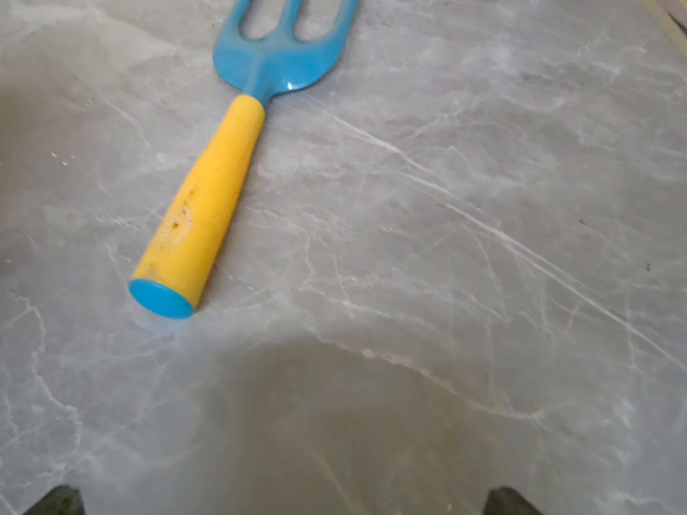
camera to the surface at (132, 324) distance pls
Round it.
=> ~16 centimetres.
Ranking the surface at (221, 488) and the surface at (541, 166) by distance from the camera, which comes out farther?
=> The surface at (541, 166).
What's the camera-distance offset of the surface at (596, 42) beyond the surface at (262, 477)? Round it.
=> ~12 centimetres.
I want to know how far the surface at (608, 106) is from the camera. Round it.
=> ~24 centimetres.
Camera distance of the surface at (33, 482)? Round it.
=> ~13 centimetres.
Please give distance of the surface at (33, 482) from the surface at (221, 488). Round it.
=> ~6 centimetres.
